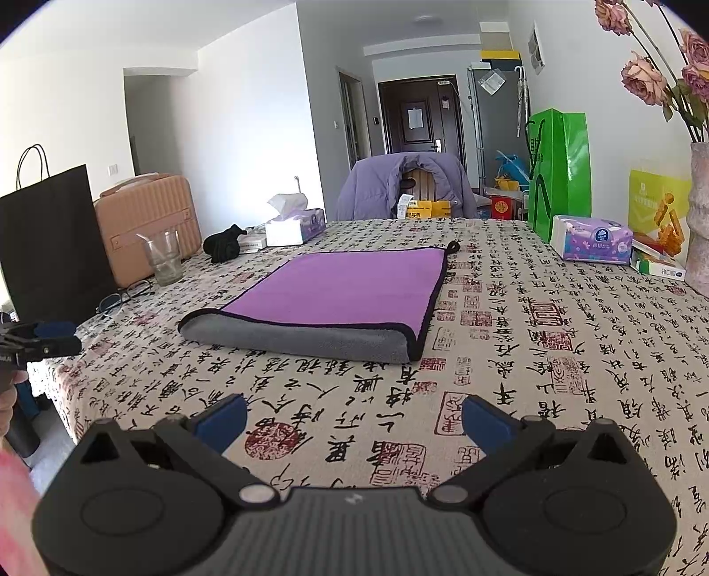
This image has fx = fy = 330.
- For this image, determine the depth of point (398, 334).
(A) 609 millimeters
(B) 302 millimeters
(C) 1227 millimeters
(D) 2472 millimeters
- B
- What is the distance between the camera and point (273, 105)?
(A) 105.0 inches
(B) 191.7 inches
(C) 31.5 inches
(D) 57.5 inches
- A
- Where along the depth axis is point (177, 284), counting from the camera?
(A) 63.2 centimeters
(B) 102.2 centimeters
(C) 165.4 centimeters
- A
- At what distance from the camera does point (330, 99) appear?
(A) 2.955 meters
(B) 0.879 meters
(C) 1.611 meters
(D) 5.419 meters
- A
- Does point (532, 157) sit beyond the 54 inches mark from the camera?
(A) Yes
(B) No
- B
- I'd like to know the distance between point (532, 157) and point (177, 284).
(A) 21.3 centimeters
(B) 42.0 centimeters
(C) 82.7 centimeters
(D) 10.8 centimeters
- C
